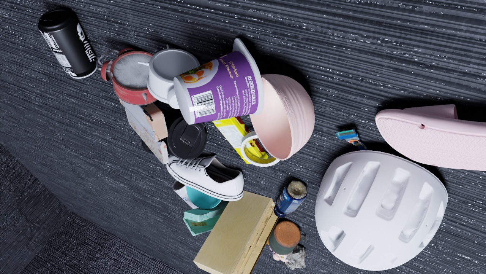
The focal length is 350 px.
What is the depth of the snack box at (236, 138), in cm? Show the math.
Edge pixels: (213, 121), (268, 157)
Actual size ≈ 15.3 cm
Apparent size = √((268 − 213)² + (157 − 121)²) = 66 px
Depth = focal length × actual size / apparent size = 350 × 15.3 / 66 = 81.1 cm
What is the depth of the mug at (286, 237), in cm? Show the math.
Edge pixels: (294, 222), (275, 252)
Actual size ≈ 10.7 cm
Apparent size = √((294 − 275)² + (252 − 222)²) = 36 px
Depth = focal length × actual size / apparent size = 350 × 10.7 / 36 = 104.0 cm
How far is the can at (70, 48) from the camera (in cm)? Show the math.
Edge pixels: (49, 10), (89, 76)
Actual size ≈ 17.7 cm
Apparent size = √((89 − 49)² + (76 − 10)²) = 77 px
Depth = focal length × actual size / apparent size = 350 × 17.7 / 77 = 80.5 cm
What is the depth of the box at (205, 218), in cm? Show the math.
Edge pixels: (183, 218), (227, 203)
Actual size ≈ 14.6 cm
Apparent size = √((227 − 183)² + (218 − 203)²) = 46 px
Depth = focal length × actual size / apparent size = 350 × 14.6 / 46 = 111.1 cm
